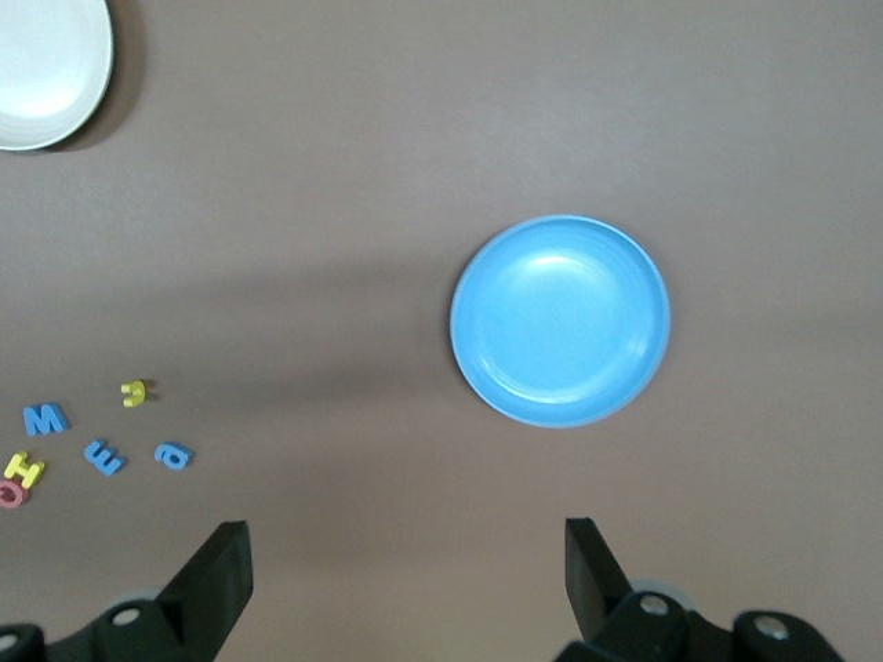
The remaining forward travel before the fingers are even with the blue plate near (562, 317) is 34.8 cm.
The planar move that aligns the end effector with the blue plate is 12.6 cm to the right and 3.4 cm up.
